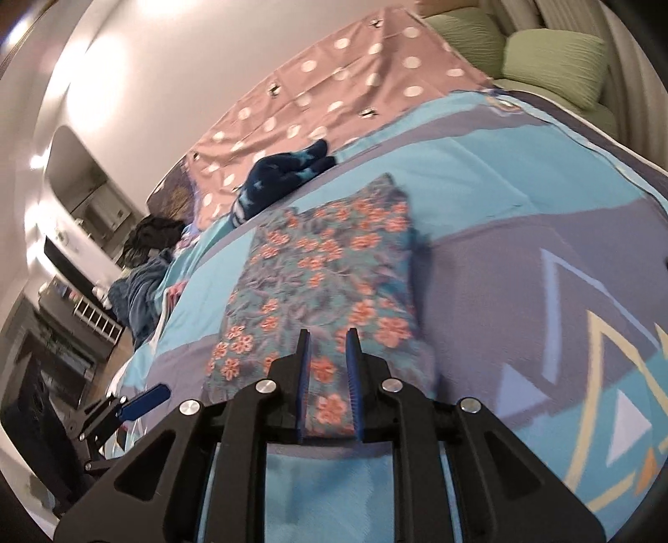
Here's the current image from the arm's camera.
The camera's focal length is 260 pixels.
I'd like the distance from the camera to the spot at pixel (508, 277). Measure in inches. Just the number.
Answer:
6.2
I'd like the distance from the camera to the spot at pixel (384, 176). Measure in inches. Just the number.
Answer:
12.7
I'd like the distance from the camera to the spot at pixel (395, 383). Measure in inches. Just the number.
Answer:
3.0
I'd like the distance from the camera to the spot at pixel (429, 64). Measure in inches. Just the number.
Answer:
29.0
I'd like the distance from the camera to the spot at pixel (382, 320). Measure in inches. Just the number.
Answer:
6.3
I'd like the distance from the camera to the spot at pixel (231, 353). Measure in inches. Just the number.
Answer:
8.0
